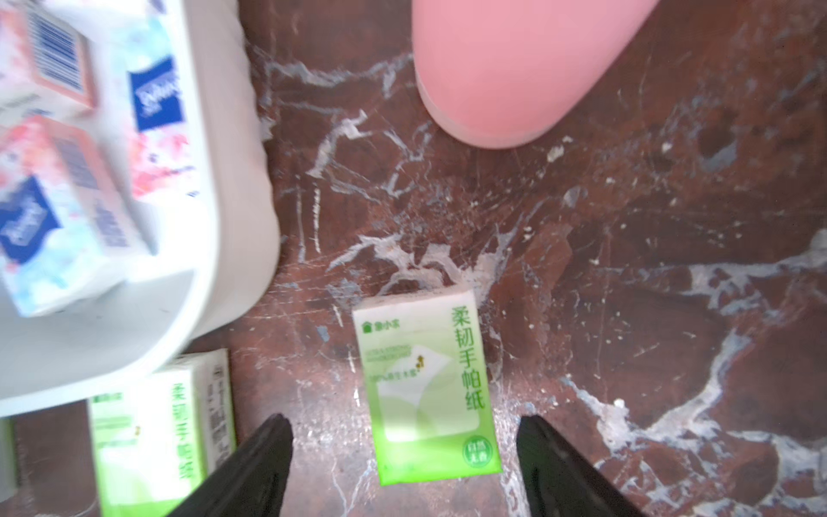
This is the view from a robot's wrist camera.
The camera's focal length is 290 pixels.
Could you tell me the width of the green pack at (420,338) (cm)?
5.1 centimetres
